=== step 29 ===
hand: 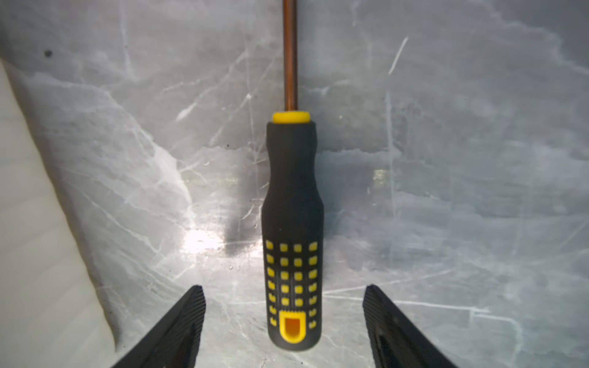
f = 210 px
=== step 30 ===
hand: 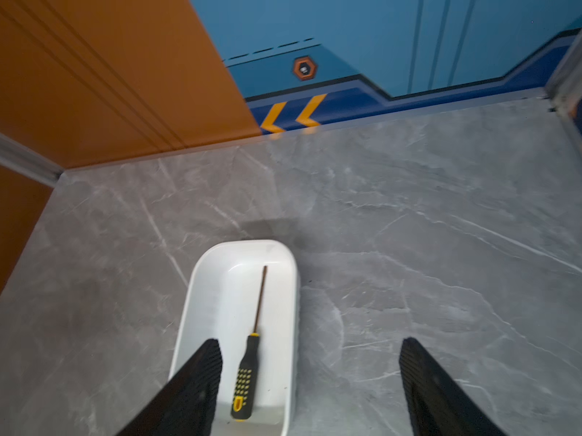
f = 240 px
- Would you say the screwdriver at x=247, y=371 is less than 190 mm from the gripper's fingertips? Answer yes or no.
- No
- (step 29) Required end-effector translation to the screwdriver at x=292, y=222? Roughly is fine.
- 0 mm right, then 43 mm up, then 3 mm back
